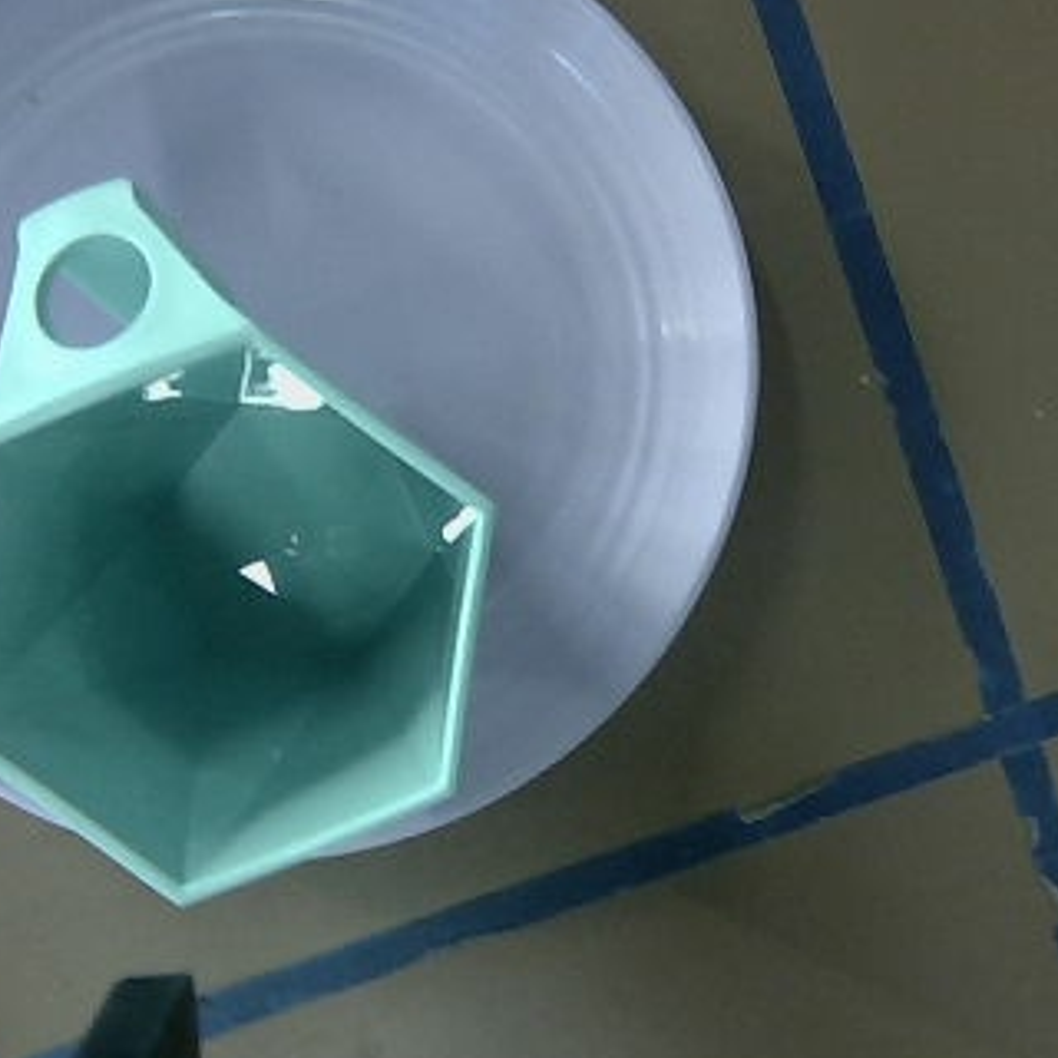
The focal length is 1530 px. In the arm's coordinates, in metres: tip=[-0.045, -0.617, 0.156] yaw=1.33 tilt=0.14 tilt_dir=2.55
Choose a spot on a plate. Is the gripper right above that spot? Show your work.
Plate: pixel (530, 213)
Where the gripper would land: (570, 745)
Gap right in the image ≈ -0.006 m
Gap up in the image ≈ 0.112 m
Image right, in the arm's axes = (cos(yaw), sin(yaw)) = (cos(1.33), sin(1.33)) = (0.238, 0.971)
Image up, in the arm's axes = (-sin(yaw), cos(yaw)) = (-0.971, 0.238)
Move = gap right × image right + gap up × image up = -0.006 × (0.238, 0.971) + 0.112 × (-0.971, 0.238) = (-0.110, 0.021) m
Target = tip + move = (-0.045, -0.617) + (-0.110, 0.021) = (-0.155, -0.596) m
Distance to move = √((-0.110)² + 0.021²) = 0.112 m
Lined up (within 0.02 m)? 0.112 ≥ 0.02, so no
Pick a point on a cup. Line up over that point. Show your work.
Cup: pixel (216, 633)
Where the gripper would land: (570, 745)
Gap right in the image ≈ -0.075 m
Gap up in the image ≈ 0.023 m
Image right, in the arm's axes = (cos(yaw), sin(yaw)) = (cos(1.33), sin(1.33)) = (0.238, 0.971)
Image up, in the arm's axes = (-sin(yaw), cos(yaw)) = (-0.971, 0.238)
Move = gap right × image right + gap up × image up = -0.075 × (0.238, 0.971) + 0.023 × (-0.971, 0.238) = (-0.040, -0.067) m
Target = tip + move = (-0.045, -0.617) + (-0.040, -0.067) = (-0.085, -0.684) m
Distance to move = √((-0.040)² + (-0.067)²) = 0.078 m
Lined up to begin with (within 0.02 m)? 0.078 ≥ 0.02, so no
